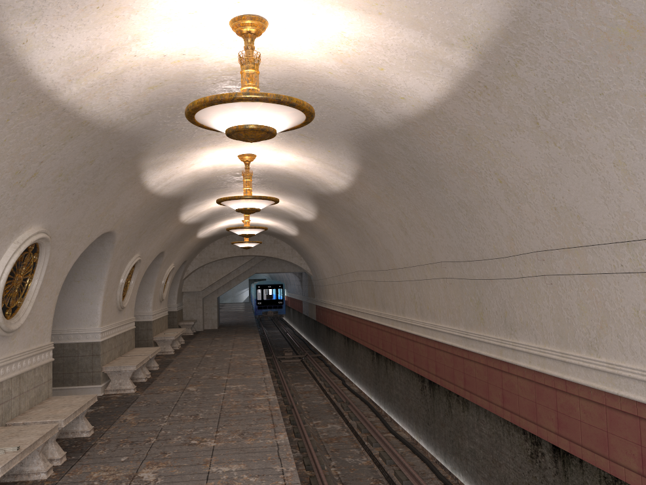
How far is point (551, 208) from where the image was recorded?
4.98m

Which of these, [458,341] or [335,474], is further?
[335,474]

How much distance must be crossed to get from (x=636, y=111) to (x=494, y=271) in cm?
330

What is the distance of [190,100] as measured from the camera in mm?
6245

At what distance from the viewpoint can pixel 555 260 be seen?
17.3ft

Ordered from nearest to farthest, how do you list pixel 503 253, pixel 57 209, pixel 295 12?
pixel 295 12 < pixel 503 253 < pixel 57 209

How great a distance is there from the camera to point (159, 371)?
13.3m

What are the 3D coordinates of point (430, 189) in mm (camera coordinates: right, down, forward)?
(1309, -652, 7093)

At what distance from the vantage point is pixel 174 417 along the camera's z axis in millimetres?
8649

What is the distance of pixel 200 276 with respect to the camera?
2412 cm

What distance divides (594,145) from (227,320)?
28839 mm

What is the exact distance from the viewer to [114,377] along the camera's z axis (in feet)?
35.3

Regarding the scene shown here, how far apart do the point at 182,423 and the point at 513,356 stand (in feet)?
15.3

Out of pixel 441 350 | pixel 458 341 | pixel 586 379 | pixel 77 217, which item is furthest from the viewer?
pixel 441 350

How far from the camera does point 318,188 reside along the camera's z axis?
1100 centimetres

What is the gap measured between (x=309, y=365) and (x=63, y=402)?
44.3 feet

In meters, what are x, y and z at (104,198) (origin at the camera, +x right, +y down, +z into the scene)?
(-2.96, -0.59, 7.89)

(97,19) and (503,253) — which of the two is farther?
(503,253)

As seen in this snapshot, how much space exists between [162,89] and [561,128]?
3664 millimetres

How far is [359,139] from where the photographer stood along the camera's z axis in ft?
23.6

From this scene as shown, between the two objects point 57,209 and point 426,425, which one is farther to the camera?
point 426,425

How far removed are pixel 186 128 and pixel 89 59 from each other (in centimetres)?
273

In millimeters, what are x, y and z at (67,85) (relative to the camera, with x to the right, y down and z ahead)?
(-2036, -1249, 4632)
